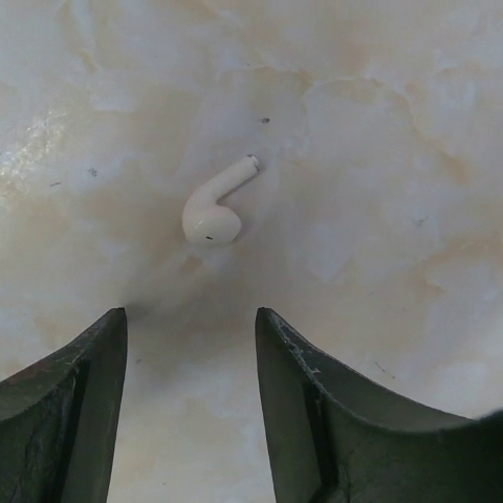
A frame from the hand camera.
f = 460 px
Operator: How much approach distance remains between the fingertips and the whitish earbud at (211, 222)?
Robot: 22 mm
